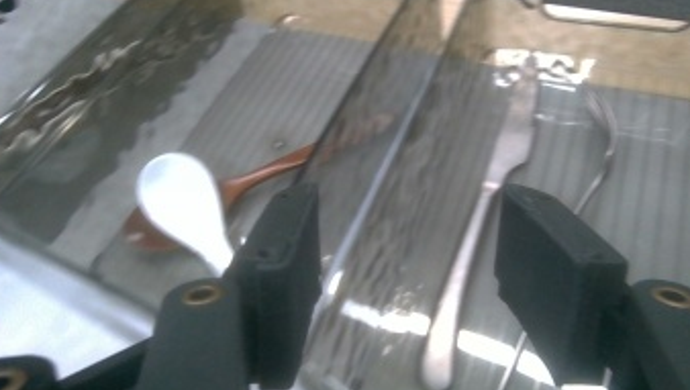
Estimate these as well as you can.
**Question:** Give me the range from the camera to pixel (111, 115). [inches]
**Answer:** 11.0 inches

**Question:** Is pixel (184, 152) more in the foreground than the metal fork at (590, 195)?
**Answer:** no

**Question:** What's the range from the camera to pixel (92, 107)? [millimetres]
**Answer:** 268 millimetres

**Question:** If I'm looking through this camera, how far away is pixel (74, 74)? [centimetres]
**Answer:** 29.3 centimetres

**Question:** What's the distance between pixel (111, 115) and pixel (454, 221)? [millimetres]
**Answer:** 217 millimetres

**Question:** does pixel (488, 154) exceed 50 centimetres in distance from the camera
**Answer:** no

